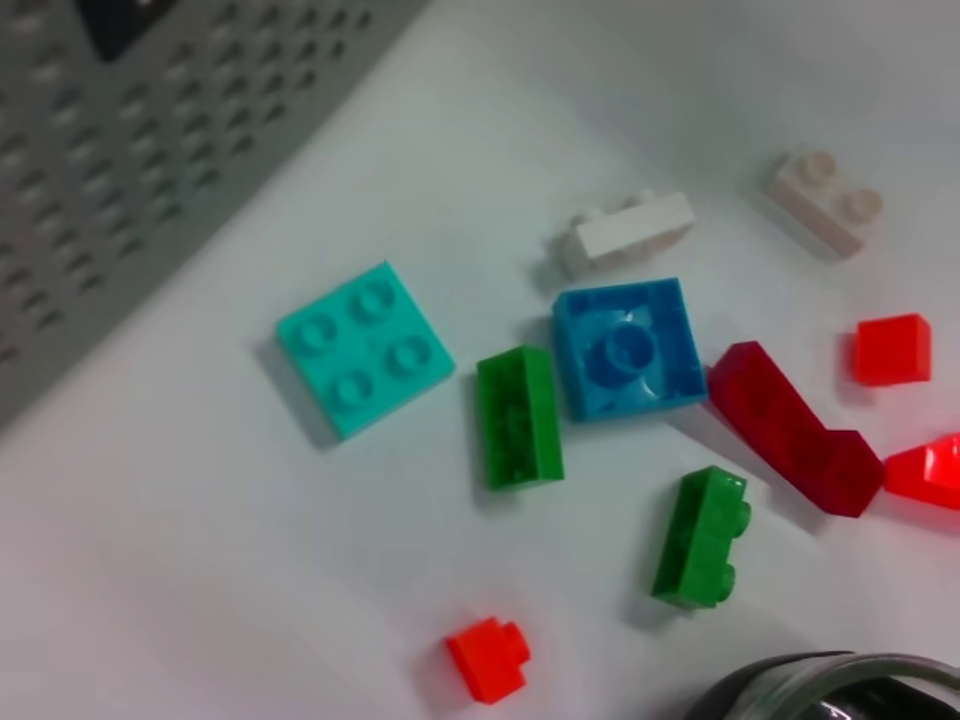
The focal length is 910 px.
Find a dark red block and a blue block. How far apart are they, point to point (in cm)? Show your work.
Dark red block: pixel (831, 465), depth ≈ 22.7 cm
Blue block: pixel (365, 351), depth ≈ 21.2 cm
Gap across the image ≈ 11.7 cm
Depth gap = 22.7 - 21.2 = 1.5 cm
Straight-line distance = √(gap across the image² + depth gap²) = √(11.7² + 1.5²) = 11.8 cm
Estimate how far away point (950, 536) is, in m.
0.237
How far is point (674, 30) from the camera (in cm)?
26.4
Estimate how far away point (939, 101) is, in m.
0.275
